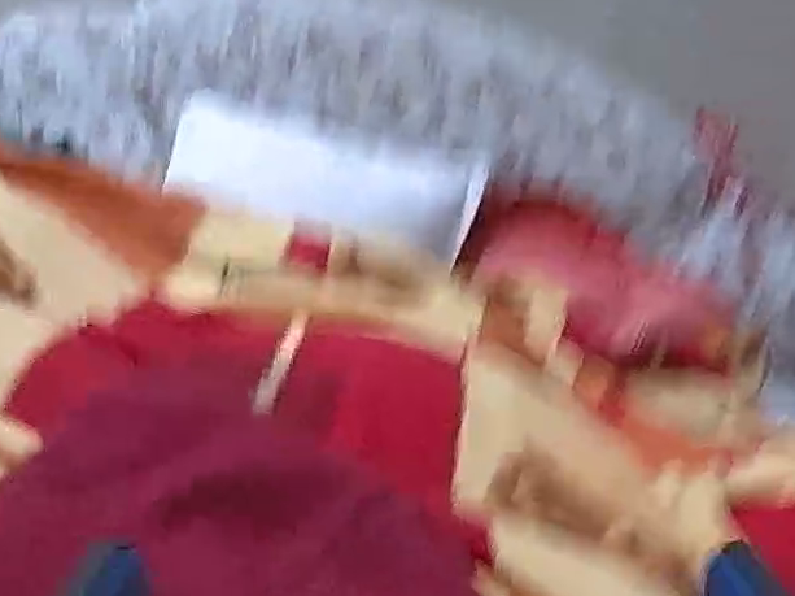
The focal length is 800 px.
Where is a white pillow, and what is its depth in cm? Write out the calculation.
Location: (241, 157)
Edge pixels: (175, 137), (474, 214)
Size in the image = sqrt((474 - 175)^2 + (214 - 137)^2) = 309 px
Physical size: about 41.2 cm
Depth = focal length * physical size / size in the image = 800 * 41.2 / 309 = 106.7 cm
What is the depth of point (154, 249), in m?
0.658
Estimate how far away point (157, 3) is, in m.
1.081
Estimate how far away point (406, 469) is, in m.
0.470
